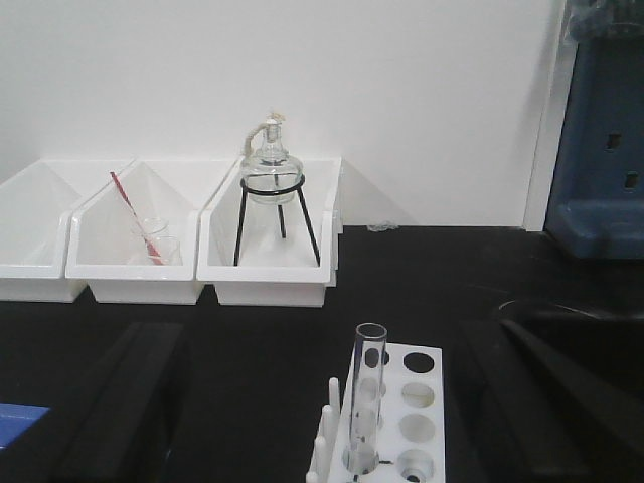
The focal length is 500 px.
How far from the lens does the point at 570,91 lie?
0.638 metres

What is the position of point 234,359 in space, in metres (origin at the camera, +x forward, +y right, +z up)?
(0.531, -0.094, -0.141)

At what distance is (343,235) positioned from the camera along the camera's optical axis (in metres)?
0.753

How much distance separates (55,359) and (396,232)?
0.472 m

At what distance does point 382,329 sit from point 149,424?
0.222 m

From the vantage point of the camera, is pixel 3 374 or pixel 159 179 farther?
pixel 159 179

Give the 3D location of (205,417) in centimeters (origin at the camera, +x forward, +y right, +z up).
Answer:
(46.7, -11.0, -17.7)

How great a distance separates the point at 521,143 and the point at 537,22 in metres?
0.155

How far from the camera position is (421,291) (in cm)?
62.4

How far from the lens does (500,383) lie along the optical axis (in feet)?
0.293

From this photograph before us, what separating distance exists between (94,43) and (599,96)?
0.662 m

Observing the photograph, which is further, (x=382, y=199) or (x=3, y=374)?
(x=382, y=199)

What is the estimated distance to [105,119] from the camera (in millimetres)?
737

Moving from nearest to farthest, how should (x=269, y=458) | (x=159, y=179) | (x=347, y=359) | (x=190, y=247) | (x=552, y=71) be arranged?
(x=269, y=458)
(x=347, y=359)
(x=190, y=247)
(x=552, y=71)
(x=159, y=179)

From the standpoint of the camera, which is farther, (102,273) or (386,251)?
(386,251)

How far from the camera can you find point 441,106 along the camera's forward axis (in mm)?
682

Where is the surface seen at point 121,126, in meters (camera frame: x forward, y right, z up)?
(0.740, -0.299, 0.148)

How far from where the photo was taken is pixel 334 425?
15.03 inches

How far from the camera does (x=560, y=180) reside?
68.8cm

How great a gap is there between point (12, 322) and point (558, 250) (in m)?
0.704

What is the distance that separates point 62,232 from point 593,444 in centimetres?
62.6

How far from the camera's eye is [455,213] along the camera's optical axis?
0.757 metres

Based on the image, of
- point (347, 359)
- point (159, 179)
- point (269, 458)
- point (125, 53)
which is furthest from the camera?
point (159, 179)
